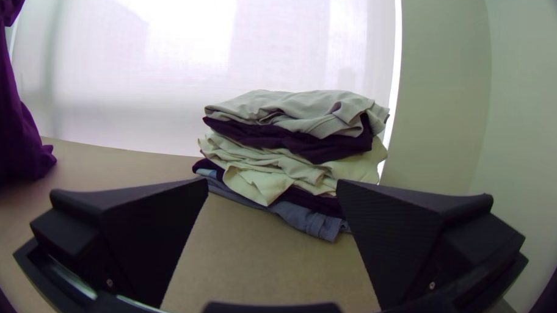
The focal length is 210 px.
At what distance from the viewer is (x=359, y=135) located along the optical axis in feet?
0.855

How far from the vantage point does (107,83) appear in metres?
0.481

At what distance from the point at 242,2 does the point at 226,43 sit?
0.135m

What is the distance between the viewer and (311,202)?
12.65 inches

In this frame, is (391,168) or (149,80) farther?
(391,168)

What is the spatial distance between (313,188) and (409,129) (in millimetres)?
516

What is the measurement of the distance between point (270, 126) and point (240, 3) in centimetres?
43.0

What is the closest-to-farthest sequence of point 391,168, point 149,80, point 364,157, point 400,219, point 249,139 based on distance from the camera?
point 400,219 < point 364,157 < point 249,139 < point 149,80 < point 391,168

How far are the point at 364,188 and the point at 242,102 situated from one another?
0.335 meters

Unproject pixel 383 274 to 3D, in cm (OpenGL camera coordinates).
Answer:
(4.1, -4.8, -6.5)

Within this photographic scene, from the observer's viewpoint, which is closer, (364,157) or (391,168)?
(364,157)

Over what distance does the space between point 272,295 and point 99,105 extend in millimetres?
733

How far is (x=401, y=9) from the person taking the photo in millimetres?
528

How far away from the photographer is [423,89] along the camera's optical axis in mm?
540

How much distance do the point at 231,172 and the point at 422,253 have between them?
34.7 cm

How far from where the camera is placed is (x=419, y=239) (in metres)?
0.049

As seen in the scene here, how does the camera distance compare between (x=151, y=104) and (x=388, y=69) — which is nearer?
(x=151, y=104)

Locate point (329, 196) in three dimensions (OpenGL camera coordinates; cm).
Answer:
(7.8, -6.3, -31.2)

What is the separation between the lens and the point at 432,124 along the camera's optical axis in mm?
525

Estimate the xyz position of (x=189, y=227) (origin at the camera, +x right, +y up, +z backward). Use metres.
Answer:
(-0.039, -0.033, -0.084)

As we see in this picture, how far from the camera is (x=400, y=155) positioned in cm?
66.2

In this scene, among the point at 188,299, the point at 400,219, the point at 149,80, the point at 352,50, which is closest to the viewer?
the point at 400,219

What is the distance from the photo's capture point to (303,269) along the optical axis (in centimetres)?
23.4
